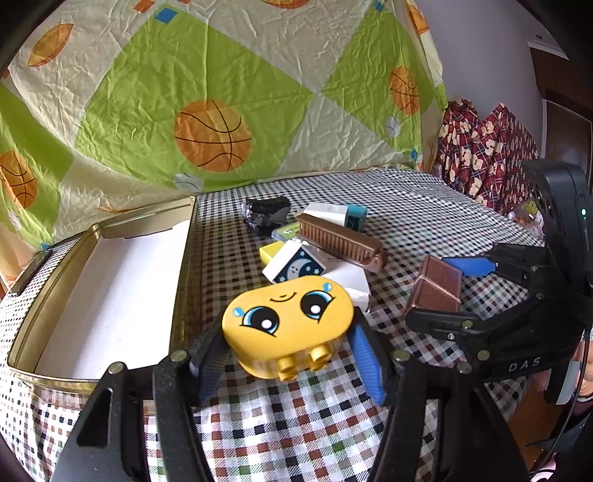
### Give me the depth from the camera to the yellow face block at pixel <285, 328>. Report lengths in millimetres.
94 millimetres

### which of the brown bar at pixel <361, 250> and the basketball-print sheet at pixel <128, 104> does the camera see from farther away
the basketball-print sheet

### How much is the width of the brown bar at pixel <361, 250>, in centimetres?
2.8 centimetres

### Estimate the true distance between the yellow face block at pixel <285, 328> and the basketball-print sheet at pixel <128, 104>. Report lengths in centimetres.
47.3 centimetres

